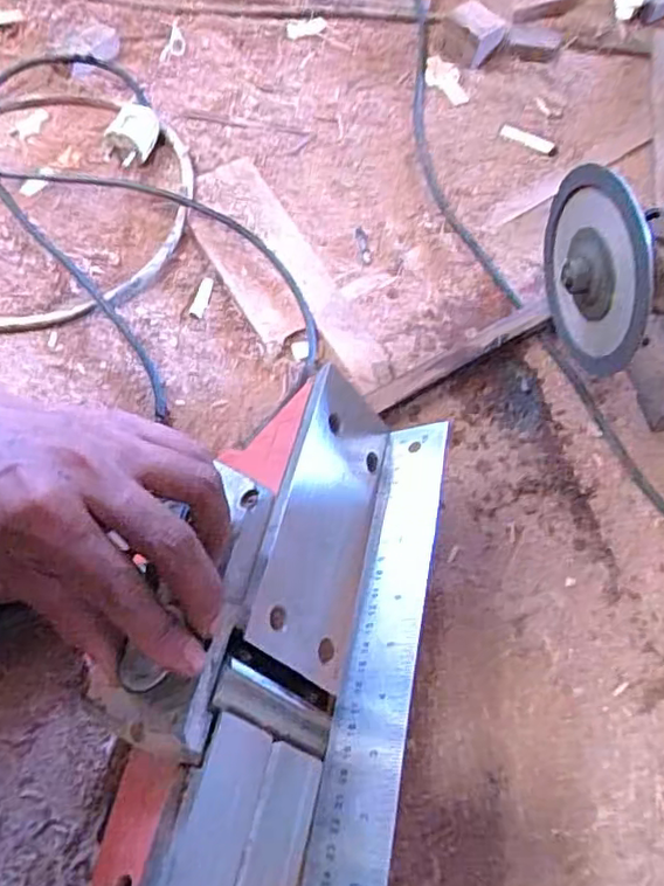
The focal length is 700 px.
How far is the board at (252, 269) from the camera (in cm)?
55.3
